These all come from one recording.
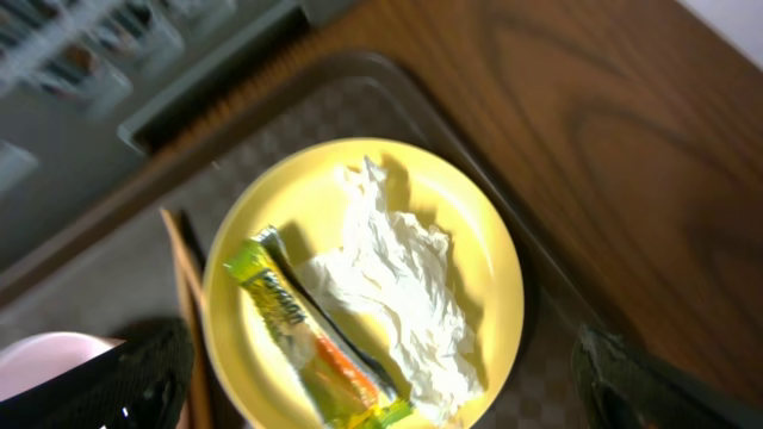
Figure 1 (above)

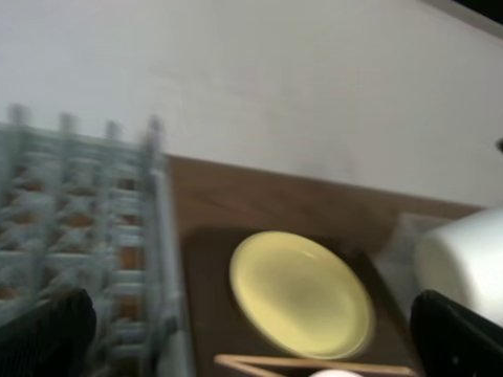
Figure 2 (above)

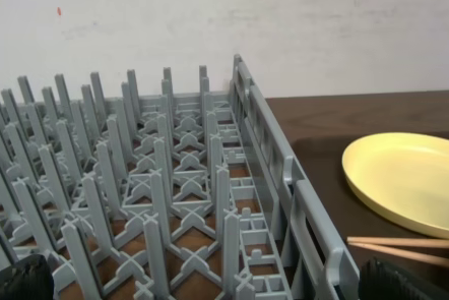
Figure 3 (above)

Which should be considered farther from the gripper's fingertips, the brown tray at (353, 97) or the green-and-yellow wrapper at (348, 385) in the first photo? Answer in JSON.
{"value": "brown tray"}
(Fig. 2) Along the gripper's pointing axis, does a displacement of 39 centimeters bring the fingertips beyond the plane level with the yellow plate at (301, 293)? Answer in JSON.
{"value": true}
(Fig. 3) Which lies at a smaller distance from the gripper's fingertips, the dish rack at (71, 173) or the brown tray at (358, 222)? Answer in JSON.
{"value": "brown tray"}
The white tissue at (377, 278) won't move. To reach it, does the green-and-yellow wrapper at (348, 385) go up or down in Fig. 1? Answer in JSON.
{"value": "up"}
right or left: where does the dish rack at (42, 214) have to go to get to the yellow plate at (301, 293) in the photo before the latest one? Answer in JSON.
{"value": "right"}
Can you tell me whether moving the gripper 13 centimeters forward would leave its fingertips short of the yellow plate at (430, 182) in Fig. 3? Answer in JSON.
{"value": true}
